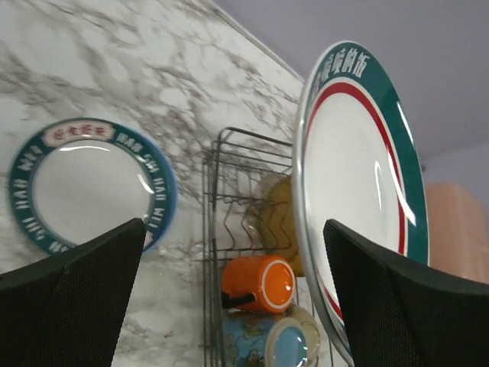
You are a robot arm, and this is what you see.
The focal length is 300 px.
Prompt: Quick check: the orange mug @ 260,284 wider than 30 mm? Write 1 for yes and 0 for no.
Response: 1

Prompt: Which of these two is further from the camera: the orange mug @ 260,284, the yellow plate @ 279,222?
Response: yellow plate

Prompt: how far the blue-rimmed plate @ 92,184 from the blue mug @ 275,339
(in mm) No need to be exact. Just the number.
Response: 314

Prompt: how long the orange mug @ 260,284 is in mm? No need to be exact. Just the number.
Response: 116

